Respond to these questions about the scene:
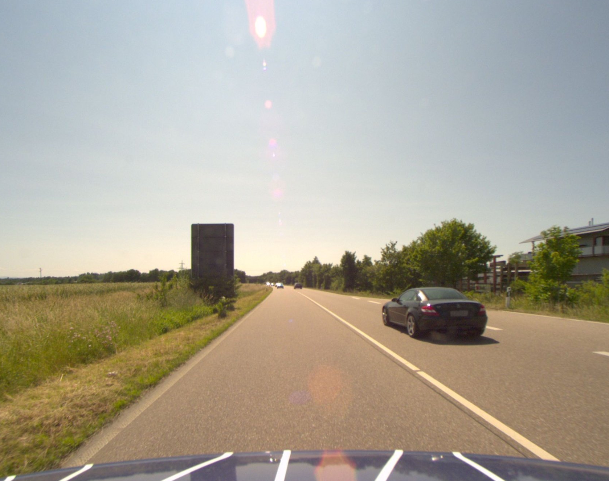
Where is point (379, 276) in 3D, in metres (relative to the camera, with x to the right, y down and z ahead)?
(8.26, 4.13, 37.14)

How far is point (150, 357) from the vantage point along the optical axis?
718 centimetres

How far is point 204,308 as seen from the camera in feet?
53.6

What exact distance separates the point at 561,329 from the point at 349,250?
4200 cm

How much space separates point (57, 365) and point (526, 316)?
8.45 meters

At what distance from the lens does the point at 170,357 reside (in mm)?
6916

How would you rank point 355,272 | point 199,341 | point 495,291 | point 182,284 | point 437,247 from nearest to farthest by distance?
point 199,341 < point 182,284 < point 437,247 < point 495,291 < point 355,272

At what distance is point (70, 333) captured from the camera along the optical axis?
6482 mm

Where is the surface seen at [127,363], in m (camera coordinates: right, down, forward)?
(-4.01, 2.76, 6.94)

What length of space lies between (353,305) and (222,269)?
341 inches

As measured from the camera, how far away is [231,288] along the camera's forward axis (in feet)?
65.2

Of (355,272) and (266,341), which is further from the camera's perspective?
(355,272)

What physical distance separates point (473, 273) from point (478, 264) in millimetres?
2452

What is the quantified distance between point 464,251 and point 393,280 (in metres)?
11.0

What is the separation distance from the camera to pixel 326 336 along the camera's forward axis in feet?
31.8

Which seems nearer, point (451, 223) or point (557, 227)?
point (557, 227)

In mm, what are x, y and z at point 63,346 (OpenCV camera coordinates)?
(-4903, 2131, 6220)

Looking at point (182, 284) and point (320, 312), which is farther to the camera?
point (182, 284)

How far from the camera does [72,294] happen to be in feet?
52.2

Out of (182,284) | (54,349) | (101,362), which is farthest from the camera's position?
(182,284)

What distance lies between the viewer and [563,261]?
18.4 m

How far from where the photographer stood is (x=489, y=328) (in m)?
5.57

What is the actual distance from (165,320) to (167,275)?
5353 millimetres
